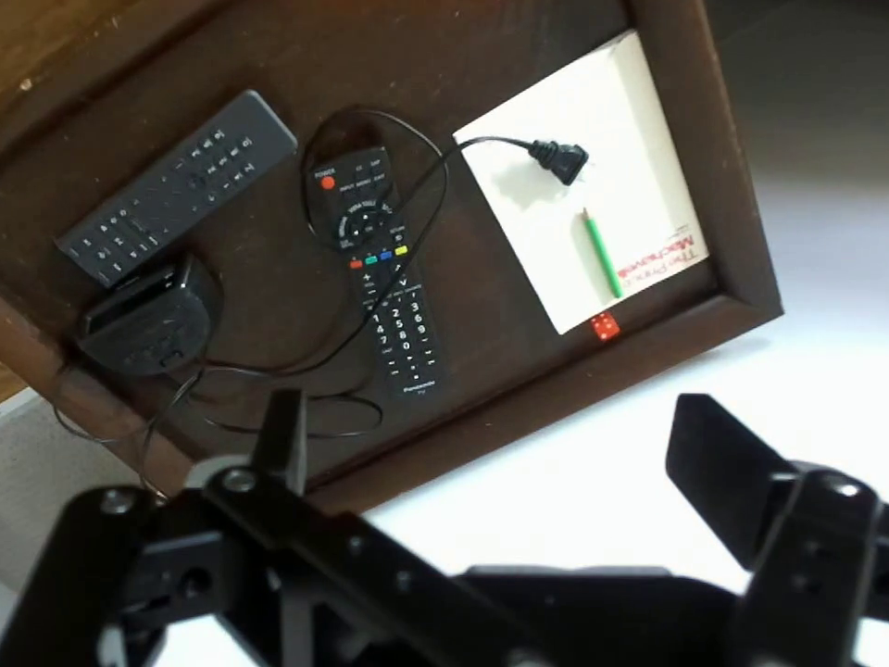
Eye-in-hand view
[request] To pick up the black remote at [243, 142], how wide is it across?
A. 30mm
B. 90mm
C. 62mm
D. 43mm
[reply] D
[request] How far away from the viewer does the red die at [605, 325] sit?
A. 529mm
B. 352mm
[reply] A
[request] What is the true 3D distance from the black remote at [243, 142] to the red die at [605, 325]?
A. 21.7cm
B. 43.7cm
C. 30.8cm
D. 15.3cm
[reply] C
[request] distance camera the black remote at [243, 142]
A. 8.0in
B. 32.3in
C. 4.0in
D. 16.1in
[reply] D
